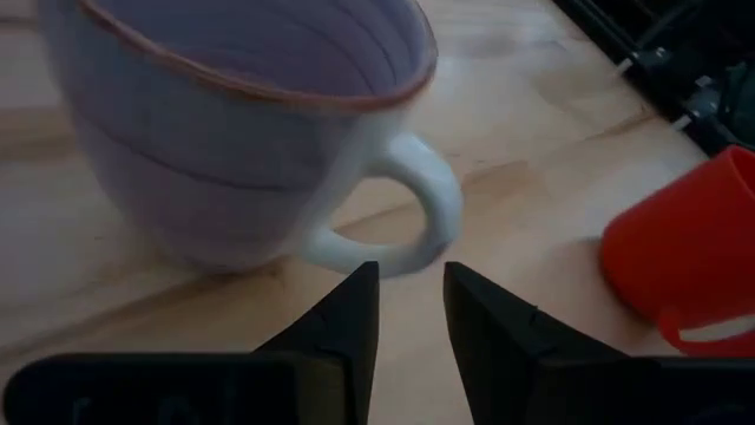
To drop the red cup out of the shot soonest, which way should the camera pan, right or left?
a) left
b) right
a) left
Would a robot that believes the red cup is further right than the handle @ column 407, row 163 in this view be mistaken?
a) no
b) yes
a) no
